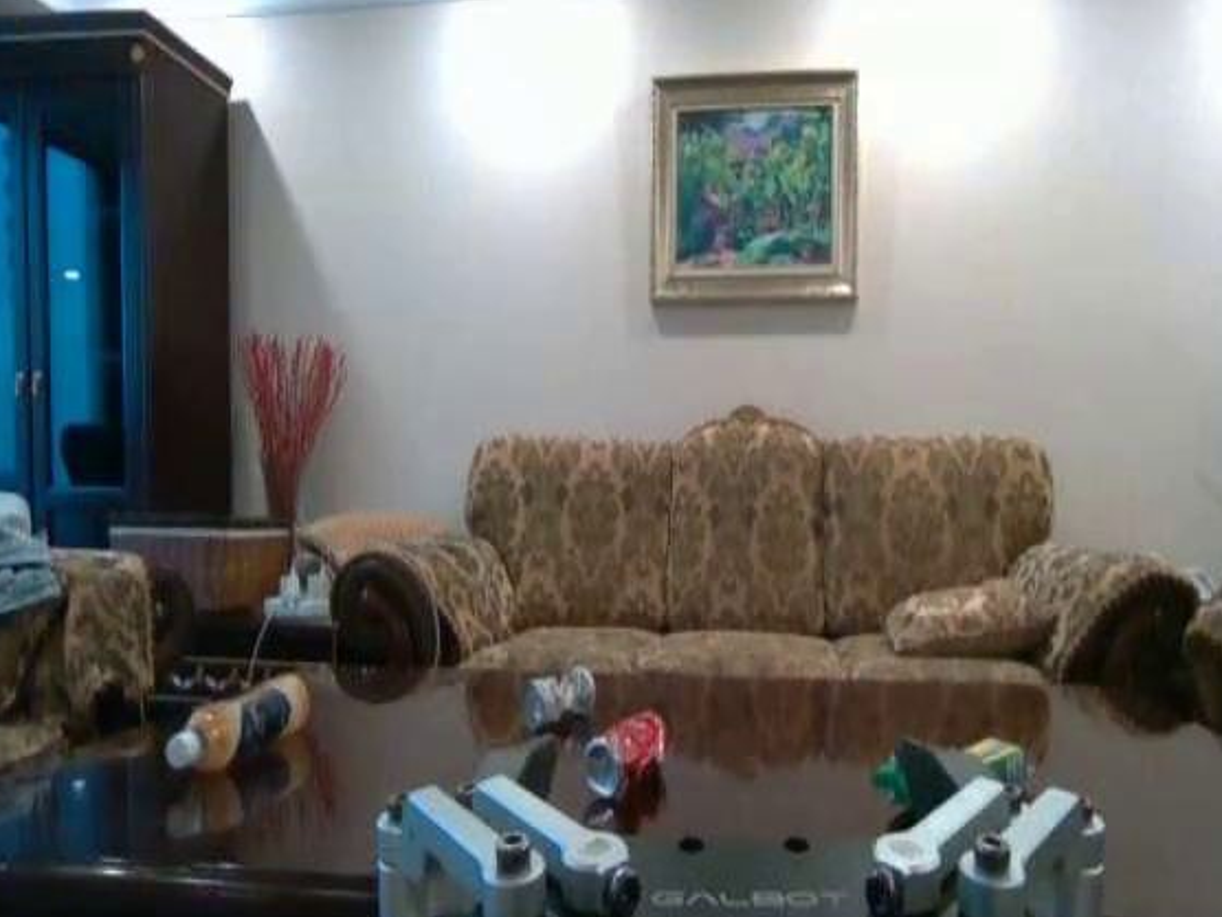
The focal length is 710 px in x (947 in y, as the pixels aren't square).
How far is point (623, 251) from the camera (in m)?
2.828
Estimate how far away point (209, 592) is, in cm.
213.8
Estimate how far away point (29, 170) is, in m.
2.603
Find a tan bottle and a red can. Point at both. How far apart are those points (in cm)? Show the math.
Tan bottle: pixel (223, 731), depth ~ 90.4 cm
Red can: pixel (627, 746), depth ~ 85.7 cm
Offset in the image plane ~ 52.3 cm
Depth offset = 90.4 - 85.7 = 4.7 cm
Total distance = sqrt(offset in the image plane**2 + depth offset**2) = sqrt(52.3**2 + 4.7**2) = 52.5 cm
